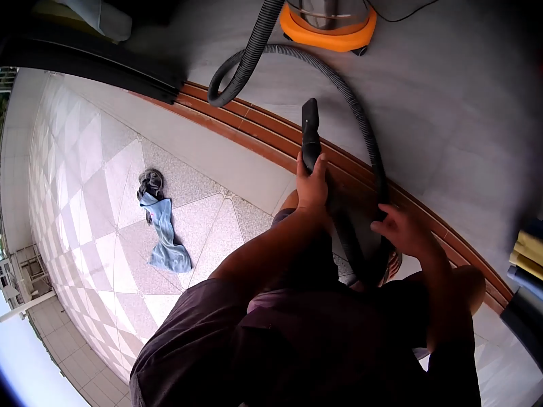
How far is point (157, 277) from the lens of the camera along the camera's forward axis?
3.165ft

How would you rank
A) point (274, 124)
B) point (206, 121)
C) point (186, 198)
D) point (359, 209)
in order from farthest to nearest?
1. point (186, 198)
2. point (206, 121)
3. point (274, 124)
4. point (359, 209)

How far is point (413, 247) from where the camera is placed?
31.8 cm

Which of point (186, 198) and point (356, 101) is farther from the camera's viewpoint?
point (186, 198)

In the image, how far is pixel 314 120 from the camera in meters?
0.54

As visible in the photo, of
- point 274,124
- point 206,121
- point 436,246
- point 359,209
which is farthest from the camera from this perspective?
point 206,121

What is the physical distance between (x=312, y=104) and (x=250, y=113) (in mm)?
242

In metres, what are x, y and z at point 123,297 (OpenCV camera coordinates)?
(-1.099, 0.675, 1.135)

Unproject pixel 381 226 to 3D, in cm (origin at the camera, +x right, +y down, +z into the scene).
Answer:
(22.5, 4.5, 38.4)

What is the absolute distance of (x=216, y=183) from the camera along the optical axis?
0.80 m

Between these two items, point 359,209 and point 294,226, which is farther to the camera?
point 359,209

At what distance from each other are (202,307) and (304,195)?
0.29 meters

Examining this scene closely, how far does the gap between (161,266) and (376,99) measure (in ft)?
3.78

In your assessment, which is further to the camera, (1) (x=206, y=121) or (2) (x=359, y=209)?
(1) (x=206, y=121)

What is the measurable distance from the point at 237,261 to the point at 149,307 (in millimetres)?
1122

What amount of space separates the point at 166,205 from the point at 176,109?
434 mm

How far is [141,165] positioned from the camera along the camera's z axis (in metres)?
0.89

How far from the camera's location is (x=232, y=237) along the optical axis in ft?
2.65

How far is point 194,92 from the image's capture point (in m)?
0.75

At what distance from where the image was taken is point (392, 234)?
0.36 m

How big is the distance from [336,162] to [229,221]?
45.4 cm

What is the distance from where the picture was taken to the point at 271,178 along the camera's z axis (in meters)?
0.74

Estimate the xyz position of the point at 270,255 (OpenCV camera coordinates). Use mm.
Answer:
(-2, 94, 374)
